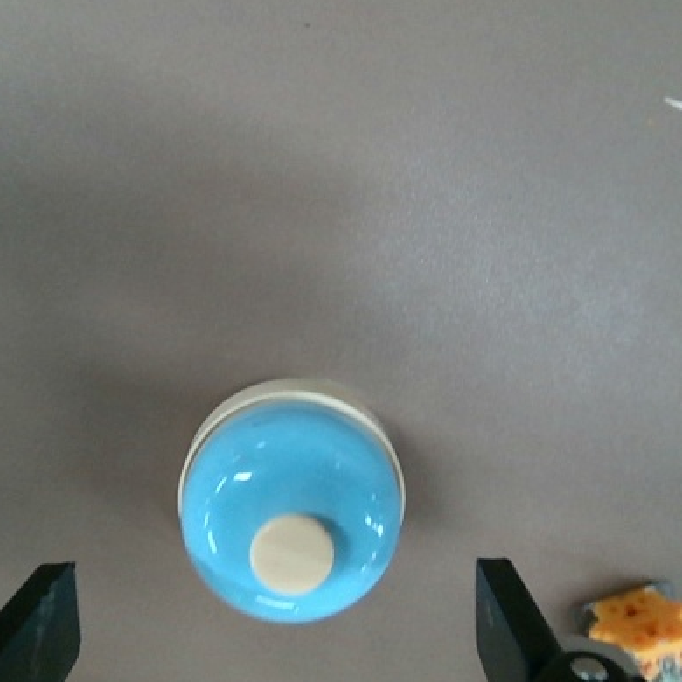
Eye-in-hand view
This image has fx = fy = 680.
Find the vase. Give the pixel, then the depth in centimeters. not in the image
Point to the blue bell. (292, 501)
